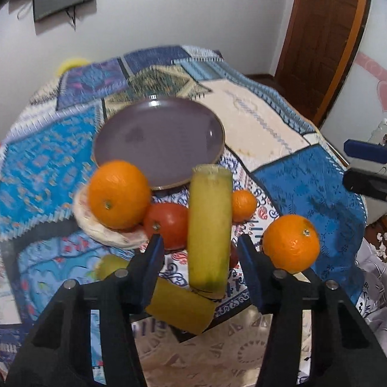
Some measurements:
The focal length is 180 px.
Of the point at <55, 226> and the large orange located at <119, 193>, the more distant from the viewpoint is the point at <55, 226>.
By my estimate, the red tomato located at <166, 223> is 162 mm from the camera.
The depth of the small orange located at <244, 205> is 183 mm.
The purple plate located at <158, 139> is at a depth of 262 mm.
From the viewpoint of this photo, the patchwork cloth located at <45, 154> is 241 mm away.
The estimated distance from the large orange located at <119, 193> to the purple plate located at <158, 139> is 136 mm.
